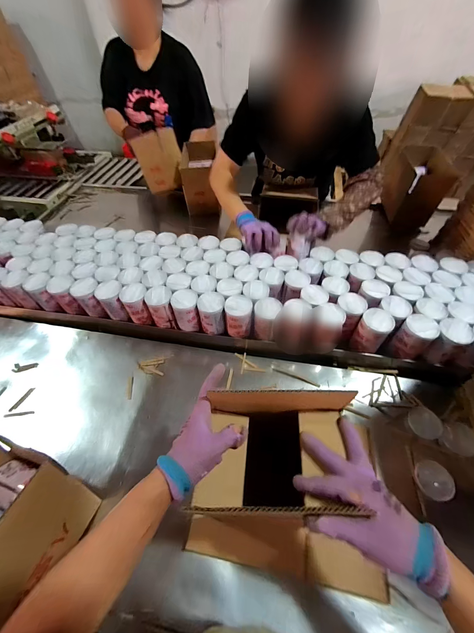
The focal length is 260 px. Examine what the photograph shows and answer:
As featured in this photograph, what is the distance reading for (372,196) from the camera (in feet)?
2.544

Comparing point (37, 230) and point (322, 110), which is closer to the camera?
point (322, 110)

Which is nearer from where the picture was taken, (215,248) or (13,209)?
(215,248)

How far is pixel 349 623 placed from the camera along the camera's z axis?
0.386 metres

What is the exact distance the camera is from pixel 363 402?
590 mm

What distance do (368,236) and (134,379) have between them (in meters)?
1.125

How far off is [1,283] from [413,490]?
1.014 m

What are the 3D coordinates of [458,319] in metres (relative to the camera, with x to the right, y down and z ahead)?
(0.470, 0.006, 0.557)

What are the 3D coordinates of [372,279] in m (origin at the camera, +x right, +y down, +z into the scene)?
(0.331, -0.089, 0.638)

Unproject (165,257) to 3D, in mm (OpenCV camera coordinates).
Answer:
(-192, -159, 707)

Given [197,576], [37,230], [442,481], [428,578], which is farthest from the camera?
[37,230]

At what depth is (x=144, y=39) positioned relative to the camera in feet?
3.138

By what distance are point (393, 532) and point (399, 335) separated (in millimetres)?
423

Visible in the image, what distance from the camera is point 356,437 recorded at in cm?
34.1

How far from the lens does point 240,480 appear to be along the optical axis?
343mm

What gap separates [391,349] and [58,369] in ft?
2.685

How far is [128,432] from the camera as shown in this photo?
1.853ft

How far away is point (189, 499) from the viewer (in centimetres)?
31.5

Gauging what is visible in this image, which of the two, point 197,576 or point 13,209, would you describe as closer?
point 197,576

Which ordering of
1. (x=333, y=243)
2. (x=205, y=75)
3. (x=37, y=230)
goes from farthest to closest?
(x=205, y=75)
(x=333, y=243)
(x=37, y=230)

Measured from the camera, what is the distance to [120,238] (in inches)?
30.02

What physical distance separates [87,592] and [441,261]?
89.9 centimetres

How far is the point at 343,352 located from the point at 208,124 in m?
1.182
